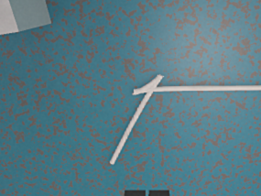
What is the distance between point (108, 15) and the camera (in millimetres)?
196

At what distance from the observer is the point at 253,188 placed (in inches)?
9.33

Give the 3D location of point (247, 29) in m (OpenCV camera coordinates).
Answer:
(0.083, -0.048, 0.195)

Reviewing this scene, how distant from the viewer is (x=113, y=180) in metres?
0.240

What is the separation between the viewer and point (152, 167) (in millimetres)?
234

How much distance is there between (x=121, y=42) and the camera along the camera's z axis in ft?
0.662

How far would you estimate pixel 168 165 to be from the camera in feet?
0.763

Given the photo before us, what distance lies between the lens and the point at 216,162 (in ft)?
0.754

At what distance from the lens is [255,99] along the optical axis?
8.29 inches

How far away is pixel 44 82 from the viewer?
0.702ft

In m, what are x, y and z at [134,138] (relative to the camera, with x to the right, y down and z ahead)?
(0.003, 0.033, 0.226)

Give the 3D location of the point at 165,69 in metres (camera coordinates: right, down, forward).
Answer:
(0.026, -0.021, 0.206)
